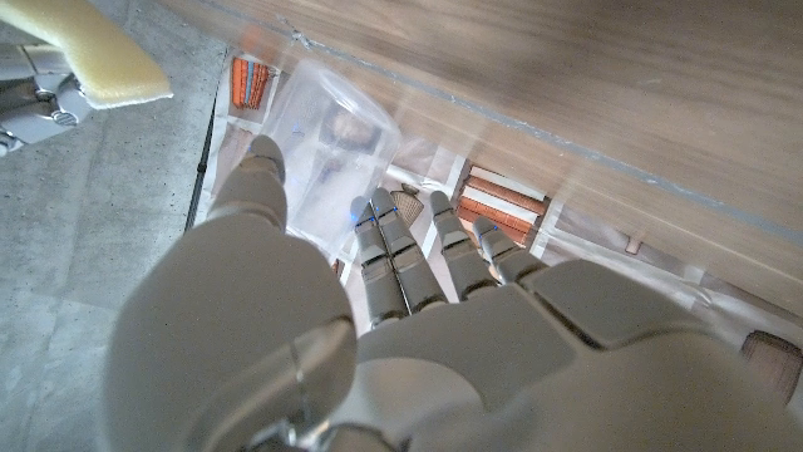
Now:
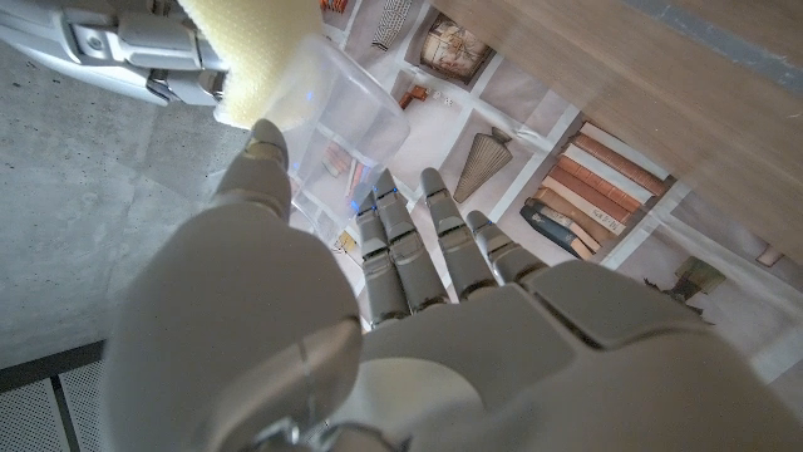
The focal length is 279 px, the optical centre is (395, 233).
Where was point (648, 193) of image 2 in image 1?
[534, 214]
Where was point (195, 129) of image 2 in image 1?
[124, 239]
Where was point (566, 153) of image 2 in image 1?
[464, 194]
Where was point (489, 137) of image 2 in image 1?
[401, 192]
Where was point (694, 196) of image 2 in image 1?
[568, 209]
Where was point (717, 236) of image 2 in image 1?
[593, 238]
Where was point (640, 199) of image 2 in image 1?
[530, 220]
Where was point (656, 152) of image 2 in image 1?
[526, 181]
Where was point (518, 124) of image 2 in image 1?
[422, 178]
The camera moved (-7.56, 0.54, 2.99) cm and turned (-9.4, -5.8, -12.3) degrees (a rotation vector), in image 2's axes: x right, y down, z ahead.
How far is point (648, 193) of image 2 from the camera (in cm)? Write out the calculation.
In image 1: (534, 214)
Lens distortion: small
Corrected for the turn = (534, 214) rotated by (9.4, 5.8, 12.3) degrees = (580, 201)
Parallax in x = 580 − 648 = -68 px
Pixels from centre = 580 − 395 = 185 px
Depth = (focal length × move right − pixels from centre × move ahead) / parallax = (279 × (-7.56) − 185 × 2.99) / (-68) = (-2109.24 − 553.15) / (-68) = -2662.39 / (-68) = 39.2 cm
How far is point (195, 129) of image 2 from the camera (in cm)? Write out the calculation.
In image 1: (124, 239)
Lens distortion: small, but non-square pixels can throw off triangulation
Depth ≈ 83.2 cm
